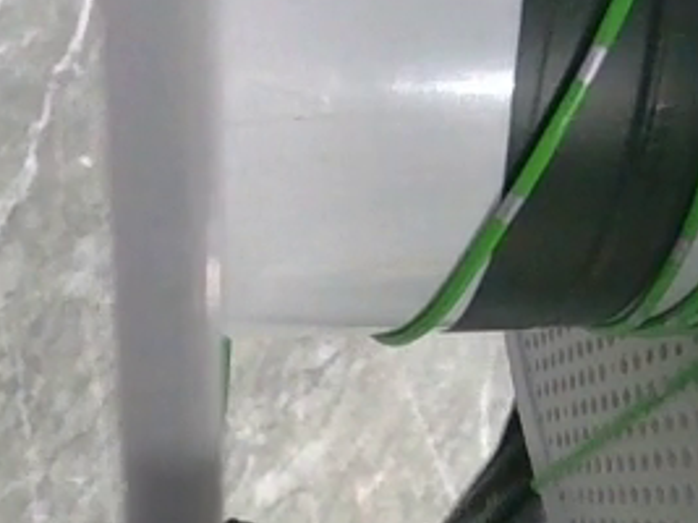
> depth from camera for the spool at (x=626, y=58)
4.0 inches
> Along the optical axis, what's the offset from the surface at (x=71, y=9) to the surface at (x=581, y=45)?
-13.0 inches
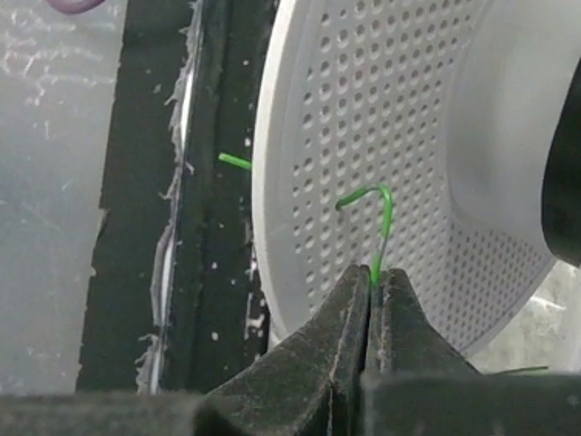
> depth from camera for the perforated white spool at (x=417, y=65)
5.7 inches
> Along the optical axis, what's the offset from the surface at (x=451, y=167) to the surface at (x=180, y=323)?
9.6 inches
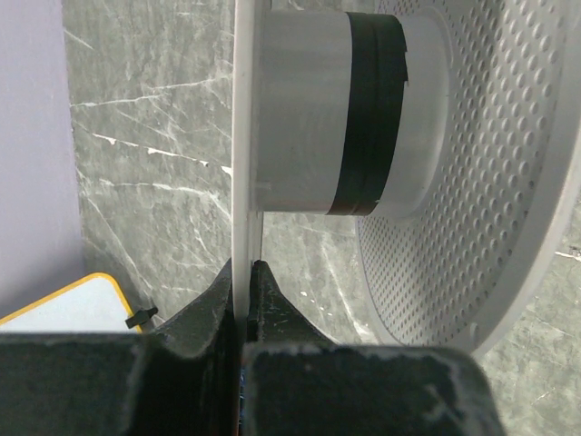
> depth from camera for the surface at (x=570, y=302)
10.2 inches
